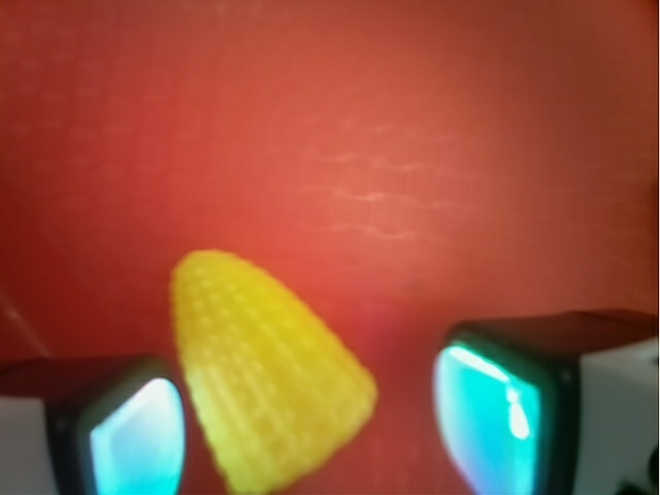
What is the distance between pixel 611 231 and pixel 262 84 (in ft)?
0.347

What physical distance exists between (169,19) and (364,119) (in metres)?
0.054

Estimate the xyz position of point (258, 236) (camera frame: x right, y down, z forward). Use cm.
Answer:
(-1.3, -0.4, 7.7)

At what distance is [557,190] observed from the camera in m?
0.092

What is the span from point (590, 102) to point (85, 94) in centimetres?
13.7

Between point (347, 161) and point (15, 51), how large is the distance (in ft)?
0.290

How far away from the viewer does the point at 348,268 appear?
8.0 cm

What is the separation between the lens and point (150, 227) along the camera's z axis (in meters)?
0.074

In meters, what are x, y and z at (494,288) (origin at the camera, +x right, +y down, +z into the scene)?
(0.045, 0.009, 0.084)

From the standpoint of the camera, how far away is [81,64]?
0.077 meters

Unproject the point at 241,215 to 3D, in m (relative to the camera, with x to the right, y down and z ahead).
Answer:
(-0.016, -0.008, 0.077)

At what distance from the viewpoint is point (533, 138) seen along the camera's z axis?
9.1 centimetres

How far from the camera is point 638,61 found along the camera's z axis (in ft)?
0.306

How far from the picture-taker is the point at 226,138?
7.7cm

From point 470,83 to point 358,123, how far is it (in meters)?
0.034

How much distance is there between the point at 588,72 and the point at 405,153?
6.5 cm

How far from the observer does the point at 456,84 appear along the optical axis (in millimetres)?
89

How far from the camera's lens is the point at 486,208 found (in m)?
0.088
